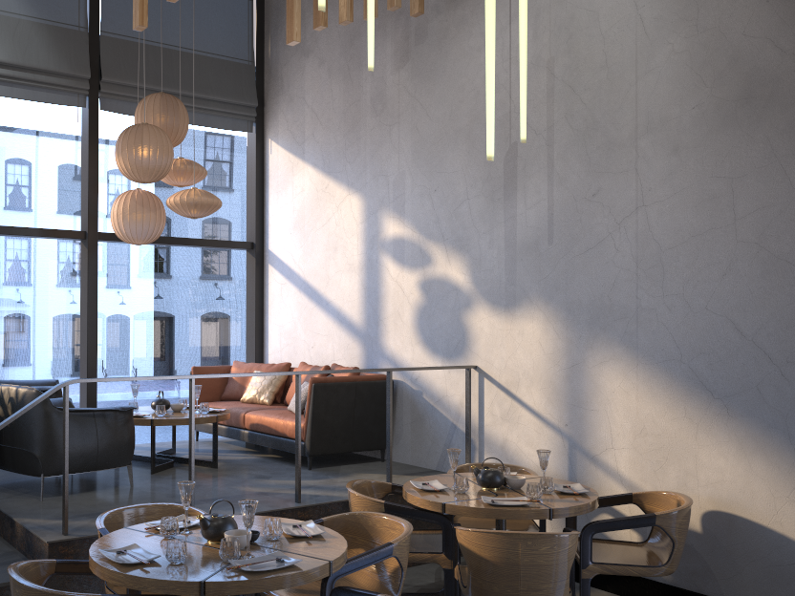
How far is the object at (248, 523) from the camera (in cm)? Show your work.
Edge pixels: (248, 499), (248, 553)
Real size ~ 21.7 cm
Apparent size = 553 - 499 = 54 px
Focal length ~ 850 px
Depth = focal length * real size / apparent size = 850 * 21.7 / 54 = 341.6 cm
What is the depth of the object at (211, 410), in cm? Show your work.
Edge pixels: (195, 411), (226, 408)
Real size ~ 26.4 cm
Apparent size = sqrt((226 - 195)**2 + (411 - 408)**2) = 31 px
Depth = focal length * real size / apparent size = 850 * 26.4 / 31 = 723.9 cm
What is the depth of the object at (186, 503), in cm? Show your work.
Edge pixels: (180, 481), (188, 528)
Real size ~ 21.6 cm
Apparent size = sqrt((188 - 180)**2 + (528 - 481)**2) = 48 px
Depth = focal length * real size / apparent size = 850 * 21.6 / 48 = 382.5 cm
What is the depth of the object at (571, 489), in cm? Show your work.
Edge pixels: (555, 490), (587, 489)
Real size ~ 18.5 cm
Apparent size = sqrt((587 - 555)**2 + (490 - 489)**2) = 32 px
Depth = focal length * real size / apparent size = 850 * 18.5 / 32 = 491.4 cm
